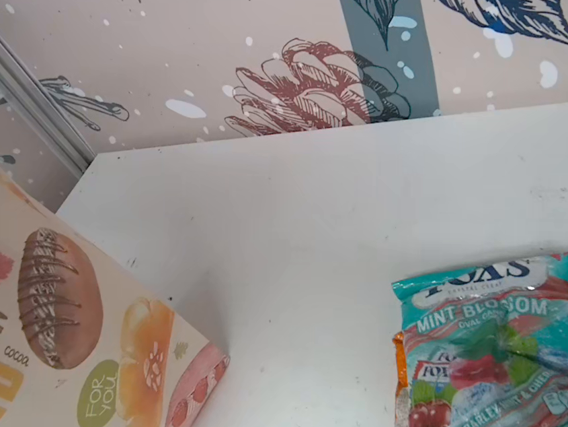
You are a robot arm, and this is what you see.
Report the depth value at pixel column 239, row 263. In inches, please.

It's about 20.1 in away.

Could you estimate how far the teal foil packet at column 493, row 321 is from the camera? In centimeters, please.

Somewhere near 29.6 cm.

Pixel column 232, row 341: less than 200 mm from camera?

No

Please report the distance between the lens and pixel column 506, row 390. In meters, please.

0.258 m from the camera.

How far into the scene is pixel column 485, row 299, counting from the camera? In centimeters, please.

31.7 cm.

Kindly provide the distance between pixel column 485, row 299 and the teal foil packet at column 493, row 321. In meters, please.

Best guess: 0.023 m.

